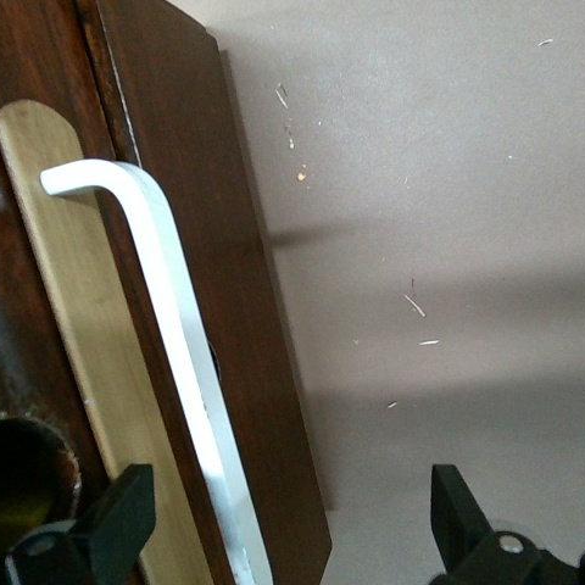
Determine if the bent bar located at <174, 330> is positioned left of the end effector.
Yes
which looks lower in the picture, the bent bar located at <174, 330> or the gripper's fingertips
The gripper's fingertips
